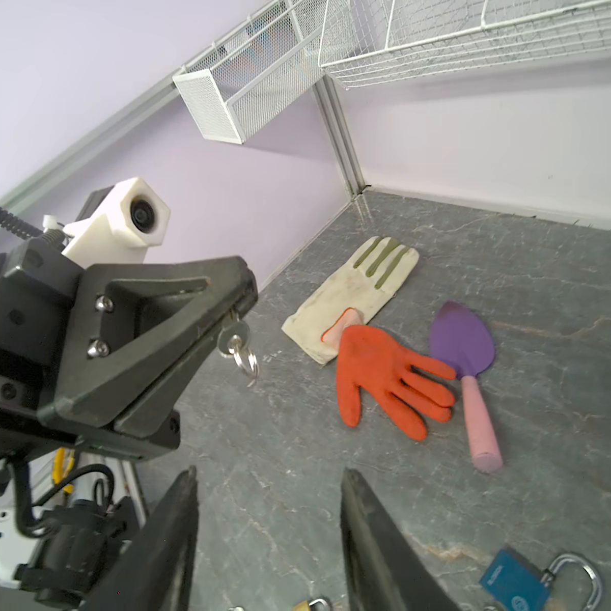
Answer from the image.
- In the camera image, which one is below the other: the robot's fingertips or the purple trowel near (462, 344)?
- The robot's fingertips.
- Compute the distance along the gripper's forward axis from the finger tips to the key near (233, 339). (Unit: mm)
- 52 mm.
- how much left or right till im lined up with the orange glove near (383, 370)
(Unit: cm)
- Right by 15.6 cm.
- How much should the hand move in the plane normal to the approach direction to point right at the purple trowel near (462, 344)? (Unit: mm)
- Right by 254 mm / down by 166 mm.
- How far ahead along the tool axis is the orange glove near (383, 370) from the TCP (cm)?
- 29.8 cm.
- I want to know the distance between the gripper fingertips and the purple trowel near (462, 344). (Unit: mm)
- 428 mm.
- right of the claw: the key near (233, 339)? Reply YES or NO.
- NO.
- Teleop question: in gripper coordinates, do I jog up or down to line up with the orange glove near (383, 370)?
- Down.
